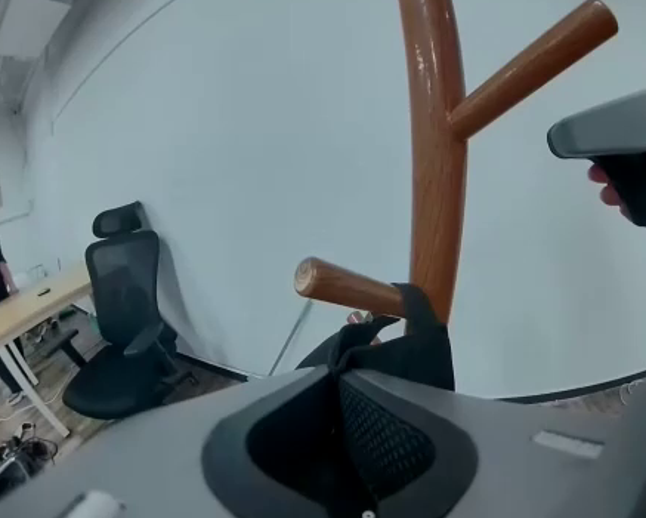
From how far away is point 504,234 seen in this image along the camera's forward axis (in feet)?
2.069

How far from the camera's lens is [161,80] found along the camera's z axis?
76.7cm

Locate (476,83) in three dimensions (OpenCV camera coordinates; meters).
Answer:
(0.473, -0.554, 0.501)

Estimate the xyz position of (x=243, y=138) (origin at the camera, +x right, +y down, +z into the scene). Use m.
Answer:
(-0.308, -0.460, 0.774)

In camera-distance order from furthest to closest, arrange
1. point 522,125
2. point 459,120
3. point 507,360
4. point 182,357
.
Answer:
1. point 182,357
2. point 507,360
3. point 522,125
4. point 459,120

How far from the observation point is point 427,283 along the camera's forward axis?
0.123m

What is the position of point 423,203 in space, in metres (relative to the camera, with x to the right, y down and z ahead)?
(0.057, -0.032, 0.118)

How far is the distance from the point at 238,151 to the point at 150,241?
2.188ft

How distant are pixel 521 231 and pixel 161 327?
1.475 metres

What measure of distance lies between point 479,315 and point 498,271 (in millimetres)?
194

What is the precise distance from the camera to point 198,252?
1026mm

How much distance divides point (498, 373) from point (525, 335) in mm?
237

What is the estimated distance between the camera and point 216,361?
1.324m

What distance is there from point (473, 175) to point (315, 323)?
84.4 cm

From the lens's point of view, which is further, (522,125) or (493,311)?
(493,311)

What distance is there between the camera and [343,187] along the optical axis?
74.1 cm

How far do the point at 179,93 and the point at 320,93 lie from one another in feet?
2.189

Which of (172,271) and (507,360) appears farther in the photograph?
(172,271)

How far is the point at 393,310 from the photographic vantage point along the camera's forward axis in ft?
0.393

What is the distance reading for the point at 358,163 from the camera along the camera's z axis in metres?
0.700

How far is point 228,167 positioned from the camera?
83.2cm

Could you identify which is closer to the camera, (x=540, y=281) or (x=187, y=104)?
(x=540, y=281)

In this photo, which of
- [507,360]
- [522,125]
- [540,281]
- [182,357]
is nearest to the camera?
[522,125]
